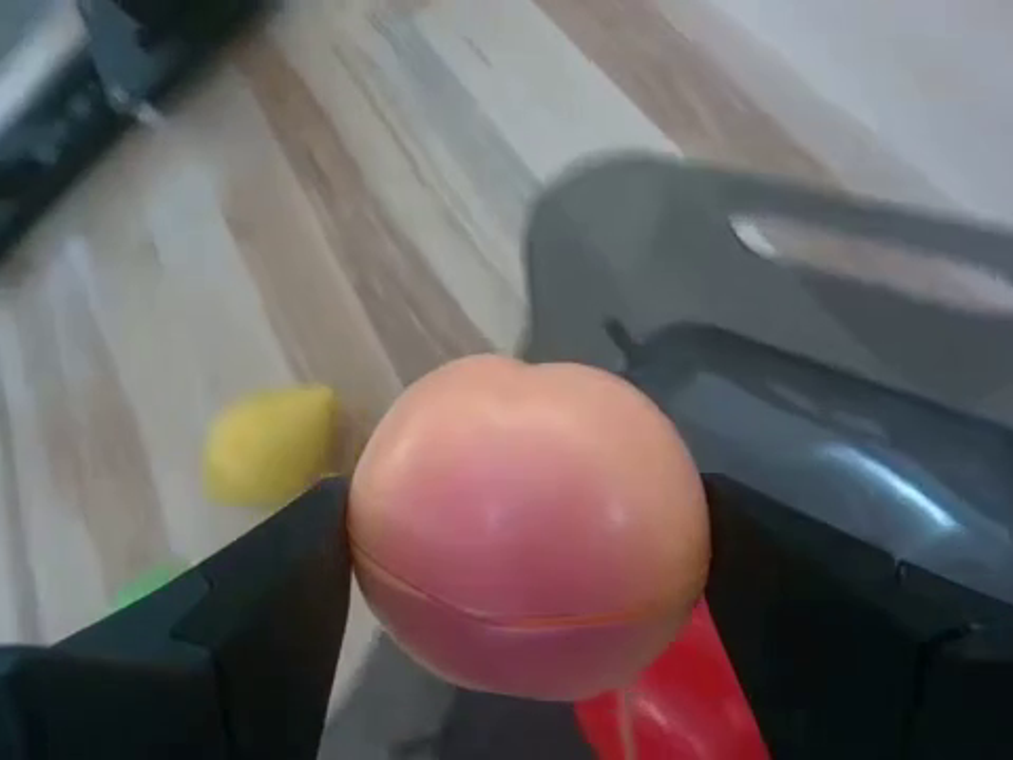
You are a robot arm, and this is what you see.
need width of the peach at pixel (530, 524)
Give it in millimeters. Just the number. 49
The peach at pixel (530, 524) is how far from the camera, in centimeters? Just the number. 8.3
